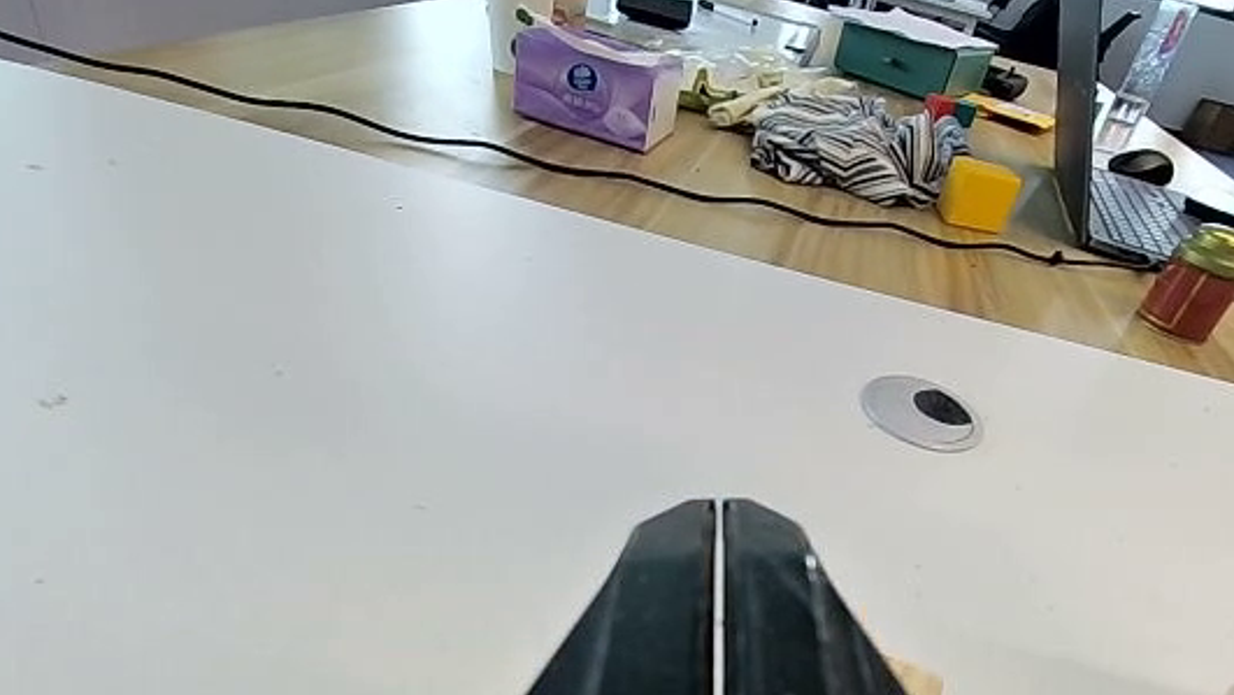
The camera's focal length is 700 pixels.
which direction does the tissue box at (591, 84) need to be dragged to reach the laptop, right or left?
Right.
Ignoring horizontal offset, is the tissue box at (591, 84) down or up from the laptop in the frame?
Up.
